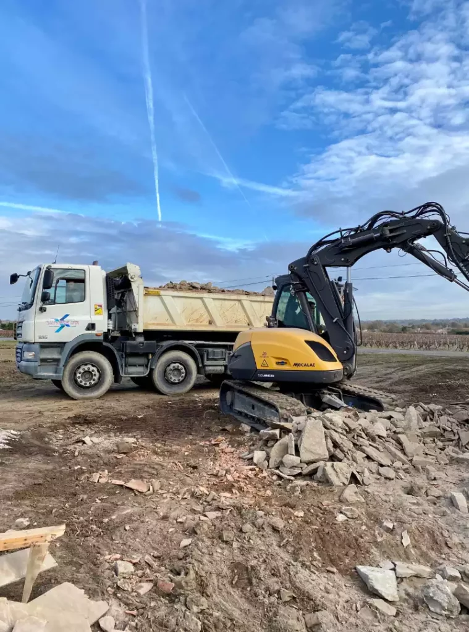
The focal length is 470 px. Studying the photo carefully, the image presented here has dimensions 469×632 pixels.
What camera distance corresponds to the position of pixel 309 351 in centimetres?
698

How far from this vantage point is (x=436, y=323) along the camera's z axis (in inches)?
2795

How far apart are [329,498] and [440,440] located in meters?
2.47

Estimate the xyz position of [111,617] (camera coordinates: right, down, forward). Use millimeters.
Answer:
(-729, 1790, 2811)

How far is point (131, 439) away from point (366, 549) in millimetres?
3866

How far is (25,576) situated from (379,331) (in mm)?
57523

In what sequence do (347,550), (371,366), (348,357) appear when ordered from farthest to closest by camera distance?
(371,366), (348,357), (347,550)

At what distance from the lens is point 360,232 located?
7375 mm

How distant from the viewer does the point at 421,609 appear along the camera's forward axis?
305 cm

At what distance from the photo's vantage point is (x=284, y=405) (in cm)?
666

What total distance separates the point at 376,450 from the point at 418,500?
916 mm

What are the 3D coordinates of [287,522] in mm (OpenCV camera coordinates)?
(457, 1779, 4078)

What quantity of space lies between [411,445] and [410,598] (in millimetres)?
2822

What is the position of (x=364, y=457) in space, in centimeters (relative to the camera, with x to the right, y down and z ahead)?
(148, 160, 539)

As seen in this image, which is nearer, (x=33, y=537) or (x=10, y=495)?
(x=33, y=537)

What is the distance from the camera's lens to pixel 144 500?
15.1ft

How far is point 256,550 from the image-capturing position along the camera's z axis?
3.62 m

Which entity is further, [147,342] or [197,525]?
[147,342]

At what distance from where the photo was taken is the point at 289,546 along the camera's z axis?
12.2 feet

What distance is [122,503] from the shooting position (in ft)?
14.8

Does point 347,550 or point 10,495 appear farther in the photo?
point 10,495

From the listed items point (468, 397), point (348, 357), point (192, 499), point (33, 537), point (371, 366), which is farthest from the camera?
point (371, 366)

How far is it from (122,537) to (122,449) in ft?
7.74
